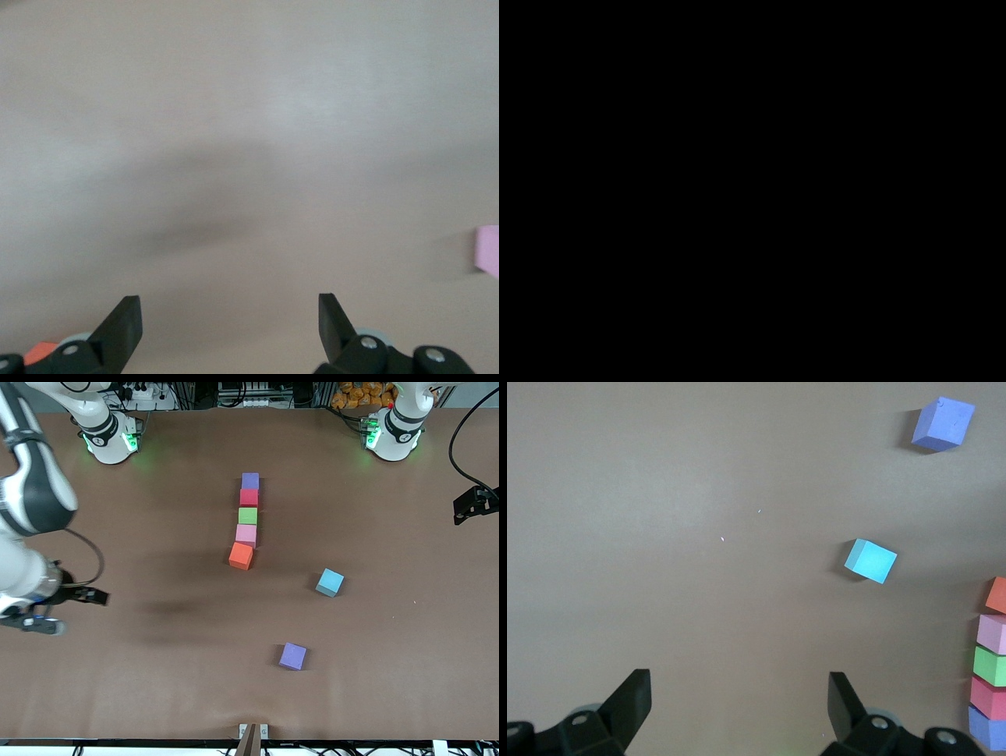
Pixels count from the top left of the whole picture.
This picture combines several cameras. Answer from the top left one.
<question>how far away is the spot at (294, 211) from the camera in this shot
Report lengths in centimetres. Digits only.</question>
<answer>43.8</answer>
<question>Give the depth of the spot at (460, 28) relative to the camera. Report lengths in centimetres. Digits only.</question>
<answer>38.4</answer>
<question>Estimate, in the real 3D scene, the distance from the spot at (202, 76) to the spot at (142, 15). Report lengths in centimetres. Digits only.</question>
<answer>11.0</answer>
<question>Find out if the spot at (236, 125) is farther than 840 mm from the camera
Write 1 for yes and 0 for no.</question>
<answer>0</answer>
